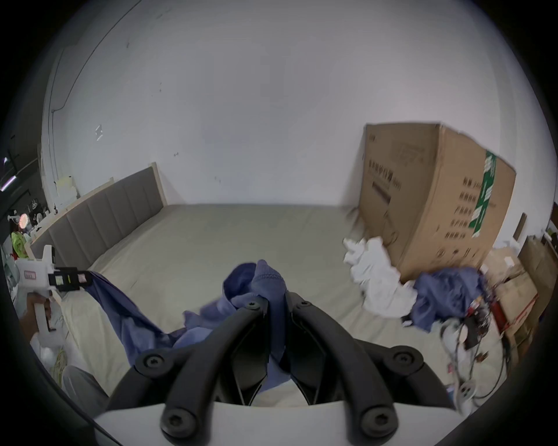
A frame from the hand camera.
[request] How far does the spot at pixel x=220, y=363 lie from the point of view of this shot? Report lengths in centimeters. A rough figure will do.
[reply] 4 cm
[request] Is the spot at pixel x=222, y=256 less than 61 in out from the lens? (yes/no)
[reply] yes
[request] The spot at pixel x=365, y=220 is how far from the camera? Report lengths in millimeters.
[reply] 798 mm
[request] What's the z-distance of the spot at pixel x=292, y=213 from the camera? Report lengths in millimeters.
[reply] 911 mm
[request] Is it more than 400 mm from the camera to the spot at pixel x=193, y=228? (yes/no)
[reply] yes
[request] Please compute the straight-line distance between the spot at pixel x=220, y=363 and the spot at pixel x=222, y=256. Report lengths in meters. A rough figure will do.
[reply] 0.63 m
